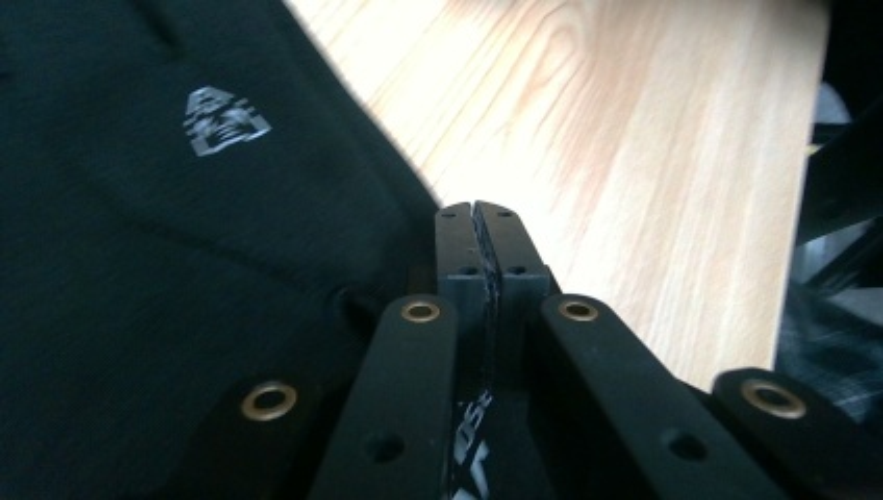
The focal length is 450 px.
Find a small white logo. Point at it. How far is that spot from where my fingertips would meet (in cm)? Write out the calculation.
Where the fingertips would meet: at (482, 258), depth ≈ 11.2 cm
Small white logo: at (221, 123), depth ≈ 10.1 cm
Ahead = object depth − fingertip depth = 10.1 − 11.2 = -1.1 cm
Right of the fingertips ≈ -5.9 cm
Down from the fingertips ≈ -3.0 cm
Straight-line distance = √(ahead² + right² + down²) = √((-1.1)² + (-5.9)² + (-3.0)²) = 6.7 cm
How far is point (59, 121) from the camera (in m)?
0.089
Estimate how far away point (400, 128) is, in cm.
13.0
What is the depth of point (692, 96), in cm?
17.9
